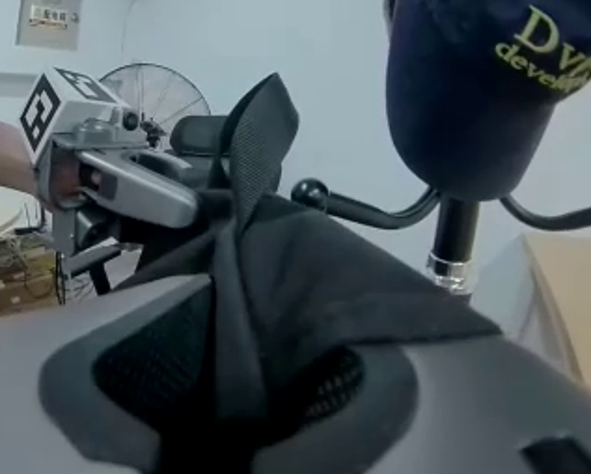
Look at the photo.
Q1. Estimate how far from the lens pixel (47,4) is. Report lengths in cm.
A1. about 102.3 cm

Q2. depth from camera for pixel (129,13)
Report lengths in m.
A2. about 1.539 m

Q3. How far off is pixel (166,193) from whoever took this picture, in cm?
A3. about 15.8 cm

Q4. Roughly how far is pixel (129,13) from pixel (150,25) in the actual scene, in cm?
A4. about 36.5 cm

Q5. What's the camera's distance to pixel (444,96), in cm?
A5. about 13.8 cm

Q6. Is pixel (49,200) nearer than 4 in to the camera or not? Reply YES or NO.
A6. NO

